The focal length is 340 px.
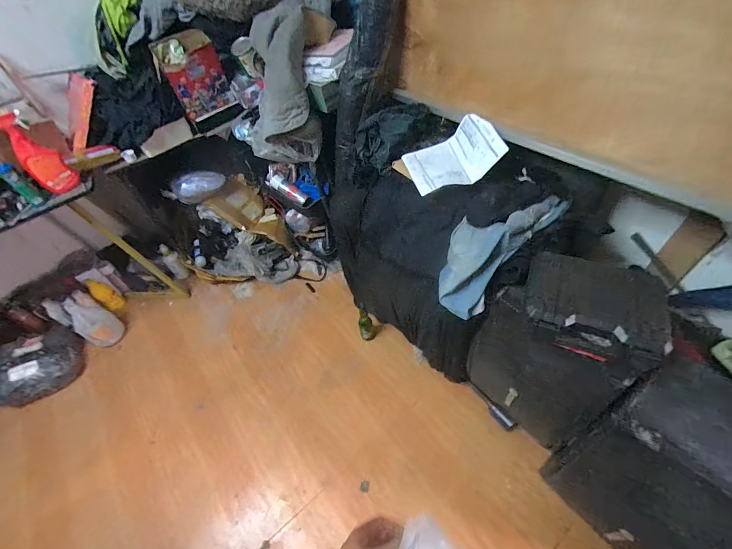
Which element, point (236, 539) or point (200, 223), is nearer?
point (236, 539)

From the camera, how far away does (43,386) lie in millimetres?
1377

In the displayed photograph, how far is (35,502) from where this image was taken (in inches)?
44.30

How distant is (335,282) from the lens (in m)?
1.765

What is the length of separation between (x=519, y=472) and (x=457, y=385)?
0.344 meters

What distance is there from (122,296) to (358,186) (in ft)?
4.380

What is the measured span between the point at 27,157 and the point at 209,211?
2.351ft

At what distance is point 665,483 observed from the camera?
2.366 feet

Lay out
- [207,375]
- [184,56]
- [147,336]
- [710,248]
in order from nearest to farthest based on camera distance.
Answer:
[710,248] → [184,56] → [207,375] → [147,336]

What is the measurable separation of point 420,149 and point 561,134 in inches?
16.83

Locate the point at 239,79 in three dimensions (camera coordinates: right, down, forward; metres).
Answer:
(-0.511, -0.791, 1.365)

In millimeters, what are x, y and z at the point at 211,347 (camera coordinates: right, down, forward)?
(-736, 345, 1605)

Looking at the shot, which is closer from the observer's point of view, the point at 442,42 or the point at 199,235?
the point at 442,42

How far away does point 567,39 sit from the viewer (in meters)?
0.847

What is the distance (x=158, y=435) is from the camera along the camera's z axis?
1317 millimetres

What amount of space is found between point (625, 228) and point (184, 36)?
5.591 ft

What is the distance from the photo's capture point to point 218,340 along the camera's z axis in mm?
1629

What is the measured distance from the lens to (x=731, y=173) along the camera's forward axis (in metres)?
0.712

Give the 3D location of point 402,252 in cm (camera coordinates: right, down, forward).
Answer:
(13.9, -8.3, 128.8)

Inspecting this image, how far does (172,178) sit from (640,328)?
176.3 cm

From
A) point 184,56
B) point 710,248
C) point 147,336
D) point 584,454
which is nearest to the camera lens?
point 584,454

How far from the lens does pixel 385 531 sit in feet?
1.442

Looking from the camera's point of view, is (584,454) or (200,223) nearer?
(584,454)
